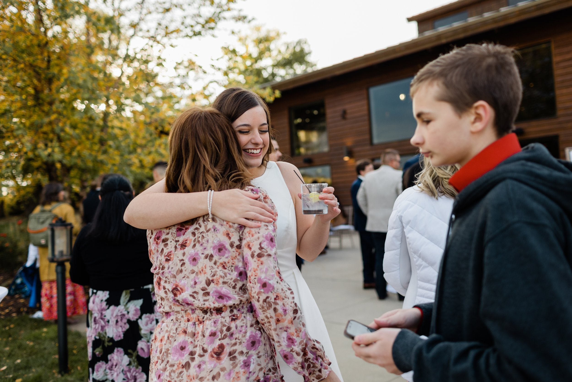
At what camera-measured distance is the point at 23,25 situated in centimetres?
578

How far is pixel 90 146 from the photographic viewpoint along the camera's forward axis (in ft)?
21.9

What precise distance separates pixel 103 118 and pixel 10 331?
11.3ft

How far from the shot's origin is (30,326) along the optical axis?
569cm

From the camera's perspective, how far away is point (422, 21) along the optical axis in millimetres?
14727

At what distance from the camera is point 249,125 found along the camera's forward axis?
191cm

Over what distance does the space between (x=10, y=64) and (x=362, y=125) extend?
31.4 ft

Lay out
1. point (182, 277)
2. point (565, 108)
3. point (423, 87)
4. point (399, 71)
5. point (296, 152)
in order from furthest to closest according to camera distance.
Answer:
point (296, 152) → point (399, 71) → point (565, 108) → point (182, 277) → point (423, 87)

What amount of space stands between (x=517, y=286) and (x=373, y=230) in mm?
5147

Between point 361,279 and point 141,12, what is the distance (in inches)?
236

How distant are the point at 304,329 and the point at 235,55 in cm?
645

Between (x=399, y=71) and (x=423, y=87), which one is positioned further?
(x=399, y=71)

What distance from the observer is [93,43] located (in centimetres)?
673

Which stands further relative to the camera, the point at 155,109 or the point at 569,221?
the point at 155,109

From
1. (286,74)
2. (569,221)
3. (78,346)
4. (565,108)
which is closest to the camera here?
(569,221)

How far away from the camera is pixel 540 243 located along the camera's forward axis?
0.78 metres

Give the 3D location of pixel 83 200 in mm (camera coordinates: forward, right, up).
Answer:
(5773, -2930, -143)

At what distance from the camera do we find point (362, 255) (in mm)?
6328

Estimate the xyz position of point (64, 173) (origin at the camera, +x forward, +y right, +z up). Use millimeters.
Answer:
(7496, -4162, 323)

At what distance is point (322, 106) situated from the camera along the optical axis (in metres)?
14.2

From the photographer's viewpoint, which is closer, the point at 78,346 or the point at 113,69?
the point at 78,346

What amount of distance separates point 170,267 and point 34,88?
6.61 meters

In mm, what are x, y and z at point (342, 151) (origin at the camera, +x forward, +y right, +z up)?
(13406, 1906, 1332)
